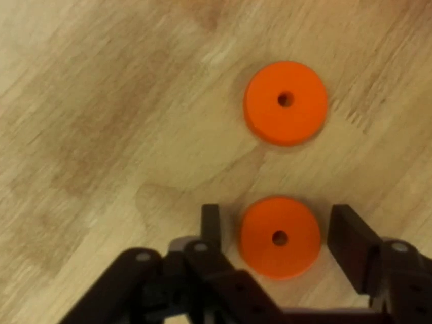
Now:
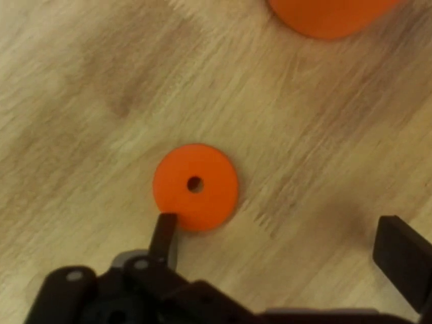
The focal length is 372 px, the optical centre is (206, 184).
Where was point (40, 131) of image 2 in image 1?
[136, 50]
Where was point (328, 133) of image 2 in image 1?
[414, 28]
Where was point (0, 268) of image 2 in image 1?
[111, 180]
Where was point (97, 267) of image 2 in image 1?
[198, 173]
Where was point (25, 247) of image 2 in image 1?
[131, 159]
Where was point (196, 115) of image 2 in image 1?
[282, 22]
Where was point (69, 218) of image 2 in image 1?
[169, 129]
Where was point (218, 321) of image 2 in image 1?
on the gripper
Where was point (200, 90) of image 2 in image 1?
out of view
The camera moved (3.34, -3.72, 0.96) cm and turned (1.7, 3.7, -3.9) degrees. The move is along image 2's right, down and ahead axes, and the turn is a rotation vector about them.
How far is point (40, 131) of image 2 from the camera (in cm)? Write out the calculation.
In image 1: (136, 50)
Lens distortion: small
With the camera's turn undone = (136, 50) rotated by (-1.7, -3.7, 3.9) degrees = (121, 55)
Disparity in x = 121 − 40 = 81 px
Pixels from centre = 121 − 206 = -85 px
Depth = (focal length × move right − pixels from centre × move ahead) ÷ disparity = (372 × 3.34 − (-85) × 0.96) ÷ 81 = (1242.48 − (-81.6)) ÷ 81 = 1324.08 ÷ 81 = 16.3 cm
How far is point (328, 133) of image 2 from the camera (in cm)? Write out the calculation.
In image 1: (414, 28)
Lens distortion: small
With the camera's turn undone = (414, 28) rotated by (-1.7, -3.7, 3.9) degrees = (391, 59)
Disparity in y = 59 − 133 = -74 px
Pixels from centre = 59 − 184 = -125 px
Depth = (focal length × move down − pixels from centre × move ahead) ÷ disparity = (372 × (-3.72) − (-125) × 0.96) ÷ (-74) = (-1383.84 − (-120)) ÷ (-74) = -1263.84 ÷ (-74) = 17.1 cm
